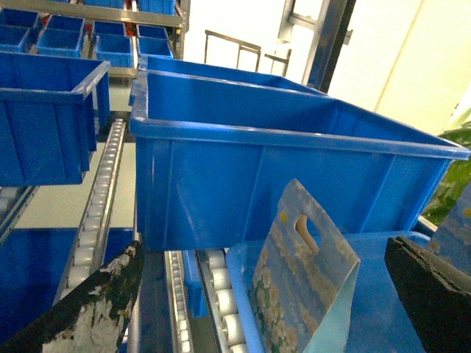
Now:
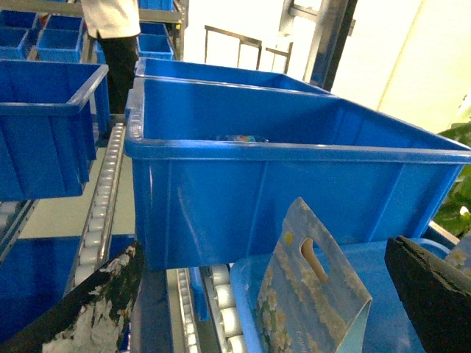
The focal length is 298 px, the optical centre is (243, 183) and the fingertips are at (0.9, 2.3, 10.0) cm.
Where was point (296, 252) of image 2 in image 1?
[291, 229]
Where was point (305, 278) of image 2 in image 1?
[298, 252]
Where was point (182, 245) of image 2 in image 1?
[181, 228]
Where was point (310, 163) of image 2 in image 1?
[305, 150]
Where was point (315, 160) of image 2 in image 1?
[311, 147]
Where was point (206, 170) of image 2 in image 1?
[207, 152]
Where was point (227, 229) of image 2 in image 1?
[224, 212]
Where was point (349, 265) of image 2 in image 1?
[340, 235]
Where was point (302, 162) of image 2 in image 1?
[298, 149]
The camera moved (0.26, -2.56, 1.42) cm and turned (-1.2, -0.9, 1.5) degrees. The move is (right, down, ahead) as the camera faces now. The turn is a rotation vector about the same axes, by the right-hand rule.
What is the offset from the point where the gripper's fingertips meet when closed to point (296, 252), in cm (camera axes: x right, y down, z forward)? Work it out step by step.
In image 1: (291, 229)
Lens distortion: small
Corrected for the turn = (291, 229) rotated by (1.2, 0.9, -1.5) degrees = (297, 221)
Shift in y = 221 - 252 = -31 px
Pixels from centre = 221 - 183 = 38 px
Depth = (focal length · move down - pixels from centre · move ahead) / shift = (298 · (-2.56) - 38 · 1.42) / (-31) = (-762.88 - 53.96) / (-31) = -816.84 / (-31) = 26.3 cm
Right of the camera = (x - centre x) · depth / focal length = (296 - 243) · 26.3 / 298 = 4.7 cm
Down from the camera = (y - centre y) · depth / focal length = (252 - 183) · 26.3 / 298 = 6.1 cm
From the fingertips = (right, down, depth) - fingertips = (4.7, 6.1, 26.3) - (0.9, 2.3, 10.0) = (3.8, 3.8, 16.3) cm
Between the fingers? no
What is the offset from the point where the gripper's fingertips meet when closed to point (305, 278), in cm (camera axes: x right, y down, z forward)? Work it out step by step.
In image 1: (298, 252)
Lens distortion: small
Corrected for the turn = (298, 252) rotated by (1.2, 0.9, -1.5) degrees = (304, 244)
Shift in y = 244 - 278 = -34 px
Pixels from centre = 244 - 183 = 61 px
Depth = (focal length · move down - pixels from centre · move ahead) / shift = (298 · (-2.56) - 61 · 1.42) / (-34) = (-762.88 - 86.62) / (-34) = -849.5 / (-34) = 25.0 cm
Right of the camera = (x - centre x) · depth / focal length = (305 - 243) · 25.0 / 298 = 5.2 cm
Down from the camera = (y - centre y) · depth / focal length = (278 - 183) · 25.0 / 298 = 8.0 cm
From the fingertips = (right, down, depth) - fingertips = (5.2, 8.0, 25.0) - (0.9, 2.3, 10.0) = (4.3, 5.7, 15.0) cm
Between the fingers? no
